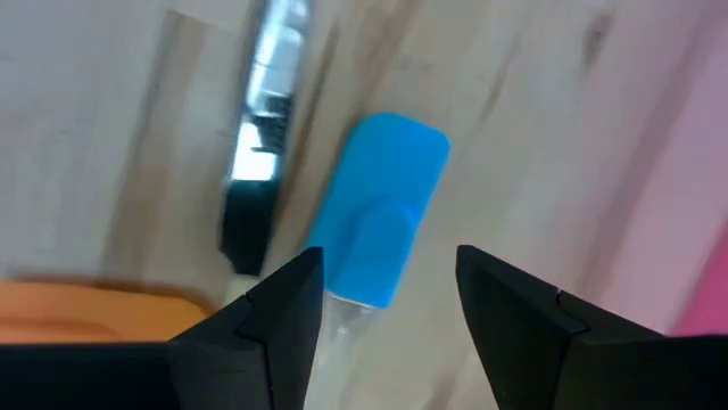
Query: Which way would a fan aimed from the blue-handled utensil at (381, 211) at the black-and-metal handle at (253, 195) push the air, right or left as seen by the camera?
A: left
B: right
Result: A
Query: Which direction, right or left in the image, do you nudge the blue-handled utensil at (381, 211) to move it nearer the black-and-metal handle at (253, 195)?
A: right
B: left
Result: B
